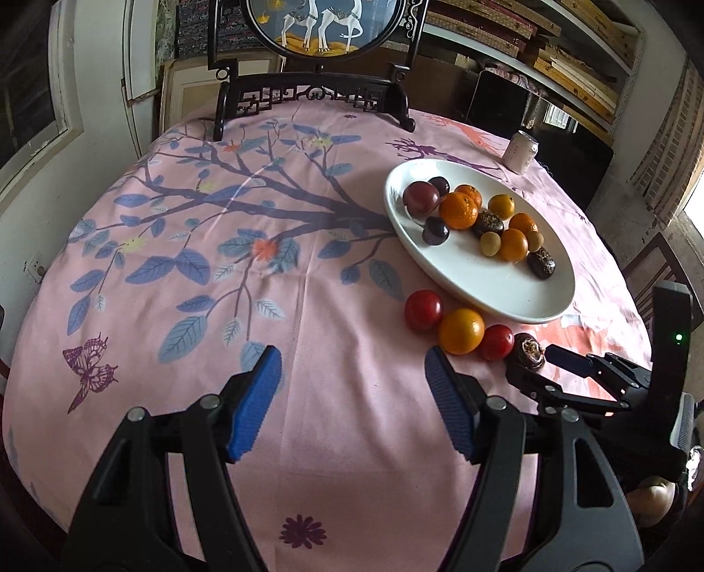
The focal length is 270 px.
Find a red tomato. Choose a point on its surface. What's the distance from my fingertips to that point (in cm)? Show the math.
Where the fingertips would meet: at (351, 349), depth ≈ 13.1 cm
Red tomato: at (423, 304), depth ≈ 19.5 cm
Ahead = object depth − fingertip depth = 19.5 − 13.1 = 6.4 cm
Right of the fingertips ≈ 5.3 cm
Down from the fingertips ≈ -1.6 cm
Total distance = √(ahead² + right² + down²) = √(6.4² + 5.3² + (-1.6)²) = 8.5 cm
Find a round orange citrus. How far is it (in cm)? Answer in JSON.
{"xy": [458, 209], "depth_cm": 26.3}
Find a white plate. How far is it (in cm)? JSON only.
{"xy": [509, 291], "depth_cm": 24.6}
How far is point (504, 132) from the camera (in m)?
0.978
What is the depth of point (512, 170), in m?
0.481
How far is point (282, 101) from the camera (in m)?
0.465
